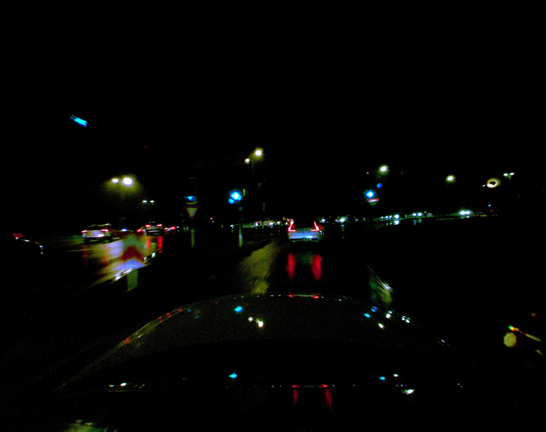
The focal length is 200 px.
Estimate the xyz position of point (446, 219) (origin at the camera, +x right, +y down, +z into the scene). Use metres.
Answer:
(18.41, 0.50, 22.13)

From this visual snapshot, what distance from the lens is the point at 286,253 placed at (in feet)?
28.4

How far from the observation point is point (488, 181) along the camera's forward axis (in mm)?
20930

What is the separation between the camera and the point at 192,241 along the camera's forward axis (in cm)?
1493

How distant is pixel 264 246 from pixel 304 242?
7.27 feet

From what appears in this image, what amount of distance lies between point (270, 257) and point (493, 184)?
25724 mm

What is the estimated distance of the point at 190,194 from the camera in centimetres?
3124

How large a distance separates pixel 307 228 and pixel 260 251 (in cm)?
260

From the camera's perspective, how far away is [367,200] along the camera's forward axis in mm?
12177

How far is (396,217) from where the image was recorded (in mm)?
45349

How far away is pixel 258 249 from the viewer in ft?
32.3

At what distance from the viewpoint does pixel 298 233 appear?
1017 centimetres

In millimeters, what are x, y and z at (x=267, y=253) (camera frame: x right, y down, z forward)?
(-385, 1618, 8723)

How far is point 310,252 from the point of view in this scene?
8.75m

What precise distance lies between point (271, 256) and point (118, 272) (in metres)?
4.98

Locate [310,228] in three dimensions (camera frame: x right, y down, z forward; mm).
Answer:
(1649, 644, 10038)

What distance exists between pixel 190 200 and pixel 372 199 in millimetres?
27044
